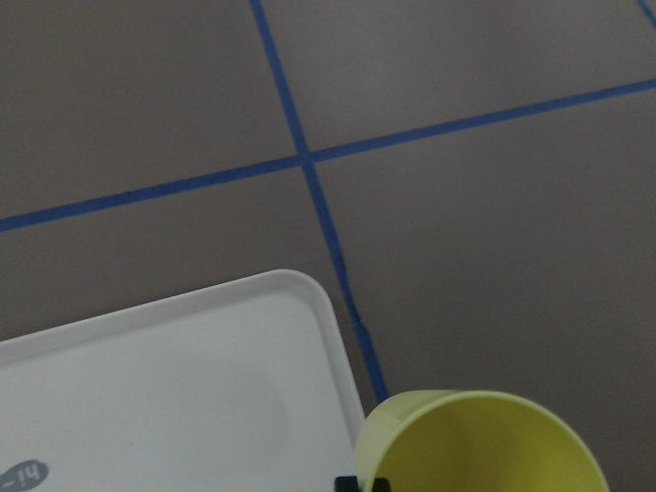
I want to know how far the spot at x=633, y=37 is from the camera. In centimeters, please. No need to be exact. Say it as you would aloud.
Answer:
Forty-eight centimetres
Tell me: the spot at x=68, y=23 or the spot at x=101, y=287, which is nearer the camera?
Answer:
The spot at x=101, y=287
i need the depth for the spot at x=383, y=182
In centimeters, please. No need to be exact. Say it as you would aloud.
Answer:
Thirty-eight centimetres
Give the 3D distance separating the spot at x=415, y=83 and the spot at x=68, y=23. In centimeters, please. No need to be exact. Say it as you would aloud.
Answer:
Thirty centimetres
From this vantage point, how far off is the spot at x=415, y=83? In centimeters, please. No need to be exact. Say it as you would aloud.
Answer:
Forty-two centimetres
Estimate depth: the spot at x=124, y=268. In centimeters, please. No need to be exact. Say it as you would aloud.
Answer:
Thirty-three centimetres
